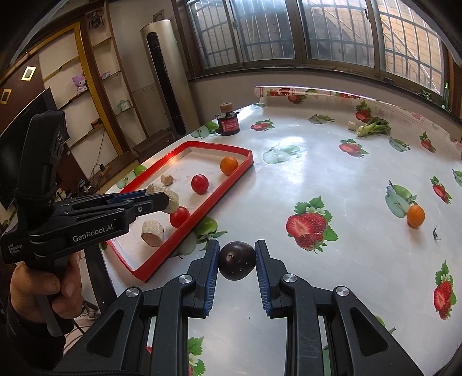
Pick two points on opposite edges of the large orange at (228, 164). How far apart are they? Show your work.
True span ≈ 3.4 cm
Endpoints: (222, 171), (234, 158)
Apparent span = √((234 − 222)² + (171 − 158)²) = 18 px
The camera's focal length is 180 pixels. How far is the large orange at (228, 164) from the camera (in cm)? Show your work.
Distance = focal length × true span ÷ apparent span = 180 × 3.4 ÷ 18 = 34.0 cm
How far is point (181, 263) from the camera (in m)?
0.225
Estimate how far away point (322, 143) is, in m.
0.377
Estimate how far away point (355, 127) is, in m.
0.397
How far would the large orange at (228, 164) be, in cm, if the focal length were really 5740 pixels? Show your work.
Distance = focal length × true span ÷ apparent span = 5740 × 3.4 ÷ 18 = 1084.2 cm
